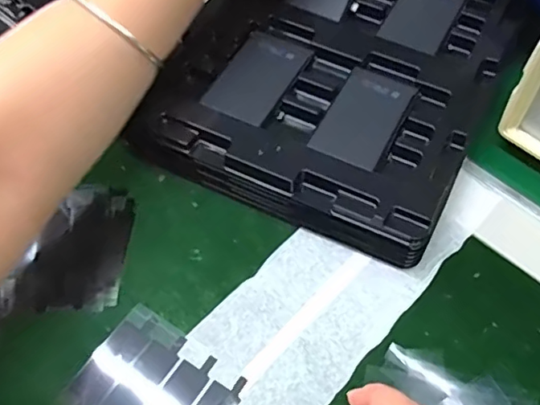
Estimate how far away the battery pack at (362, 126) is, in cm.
36.6
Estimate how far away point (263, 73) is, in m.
0.378
